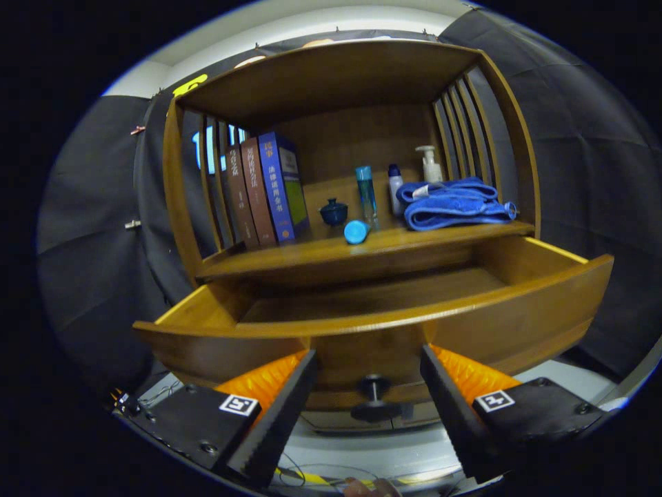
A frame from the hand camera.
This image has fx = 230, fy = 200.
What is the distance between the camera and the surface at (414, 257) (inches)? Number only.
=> 16.2
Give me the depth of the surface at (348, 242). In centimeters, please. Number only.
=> 33.6
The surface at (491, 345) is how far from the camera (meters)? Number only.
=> 0.116
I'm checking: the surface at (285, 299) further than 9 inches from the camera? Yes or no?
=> Yes
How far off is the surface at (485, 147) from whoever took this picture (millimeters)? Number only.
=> 327
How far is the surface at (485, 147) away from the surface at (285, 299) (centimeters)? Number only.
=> 52.8
